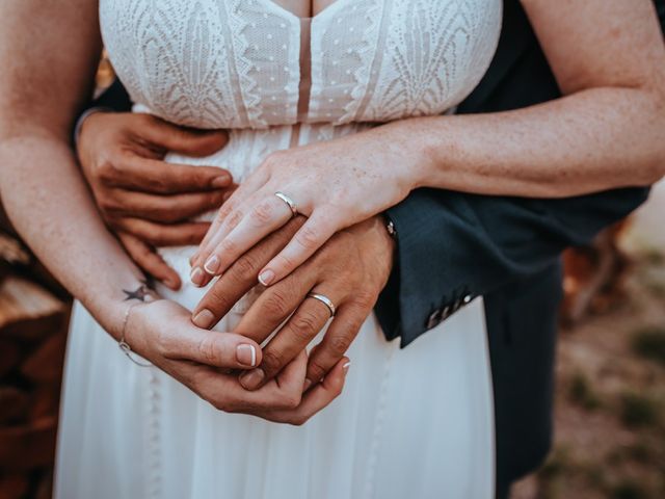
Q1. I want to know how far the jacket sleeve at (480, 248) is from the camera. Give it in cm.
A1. Close to 75.8 cm.

